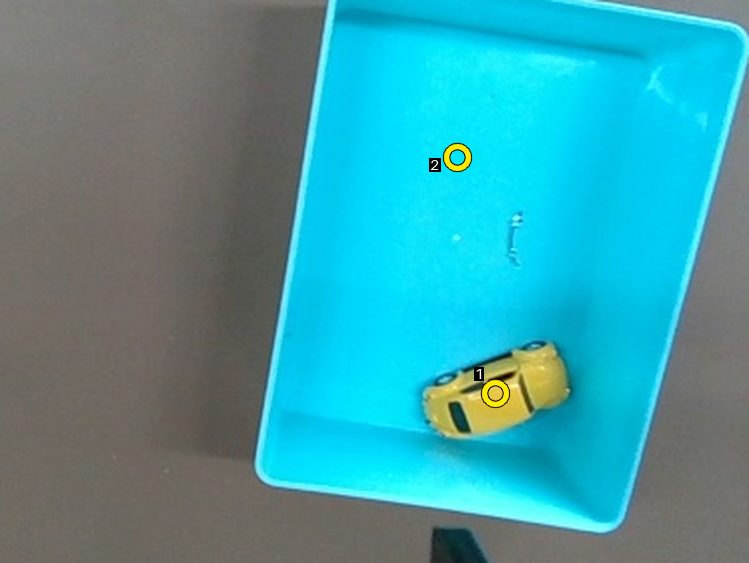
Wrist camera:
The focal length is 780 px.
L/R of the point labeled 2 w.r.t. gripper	right
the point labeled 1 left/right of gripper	right
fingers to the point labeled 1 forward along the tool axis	38.2 cm
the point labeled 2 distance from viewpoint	55.6 cm
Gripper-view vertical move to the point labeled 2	up
